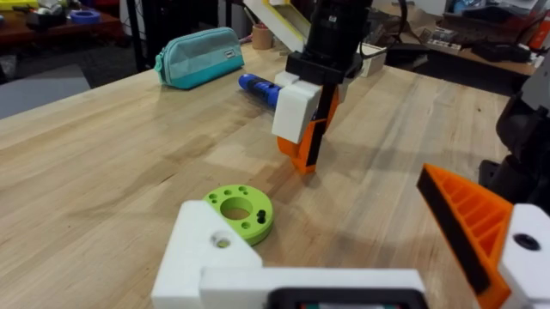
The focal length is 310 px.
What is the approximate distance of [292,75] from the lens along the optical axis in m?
0.345

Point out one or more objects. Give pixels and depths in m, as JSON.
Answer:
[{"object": "teal pouch", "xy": [198, 55], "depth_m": 0.640}]

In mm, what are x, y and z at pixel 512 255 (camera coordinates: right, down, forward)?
(68, 28, 88)

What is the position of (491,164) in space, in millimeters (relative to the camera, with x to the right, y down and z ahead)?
(349, 11, 498)

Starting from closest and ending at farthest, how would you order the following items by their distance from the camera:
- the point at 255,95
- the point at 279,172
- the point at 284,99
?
1. the point at 284,99
2. the point at 279,172
3. the point at 255,95

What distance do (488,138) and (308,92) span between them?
46.3cm

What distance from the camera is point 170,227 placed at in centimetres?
35.4

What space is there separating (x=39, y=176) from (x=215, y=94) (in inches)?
13.02

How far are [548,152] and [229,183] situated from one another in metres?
0.366

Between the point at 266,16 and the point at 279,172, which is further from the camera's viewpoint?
the point at 279,172

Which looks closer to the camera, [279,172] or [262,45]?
[279,172]

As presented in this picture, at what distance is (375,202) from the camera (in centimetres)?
41.8

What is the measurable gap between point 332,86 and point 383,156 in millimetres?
204

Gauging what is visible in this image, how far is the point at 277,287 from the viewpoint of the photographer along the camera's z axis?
7.1 cm

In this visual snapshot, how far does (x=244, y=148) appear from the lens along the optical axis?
0.491 meters

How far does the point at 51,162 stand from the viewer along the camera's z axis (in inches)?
16.72

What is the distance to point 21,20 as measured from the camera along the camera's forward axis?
1.225 metres

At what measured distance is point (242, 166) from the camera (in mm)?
453
